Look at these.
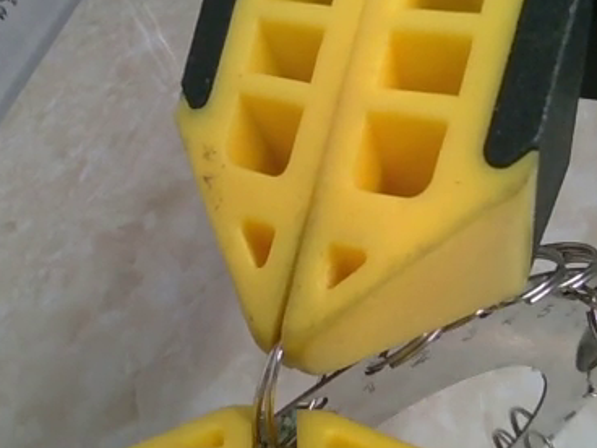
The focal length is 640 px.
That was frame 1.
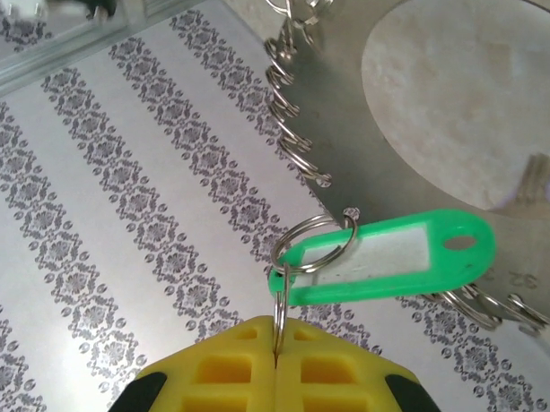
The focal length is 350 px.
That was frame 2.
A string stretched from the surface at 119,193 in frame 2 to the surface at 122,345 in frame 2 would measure 235 mm.
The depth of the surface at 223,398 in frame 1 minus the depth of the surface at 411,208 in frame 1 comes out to 292 mm.
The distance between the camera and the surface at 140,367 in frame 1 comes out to 396 mm.
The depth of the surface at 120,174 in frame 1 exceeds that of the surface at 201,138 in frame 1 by 419 mm.
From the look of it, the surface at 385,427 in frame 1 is 336 mm from the camera.
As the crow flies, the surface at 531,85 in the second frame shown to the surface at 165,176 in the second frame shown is 494 mm.
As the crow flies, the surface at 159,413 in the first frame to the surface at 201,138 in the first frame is 316 mm.
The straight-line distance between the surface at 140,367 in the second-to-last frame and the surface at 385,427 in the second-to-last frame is 157 mm.
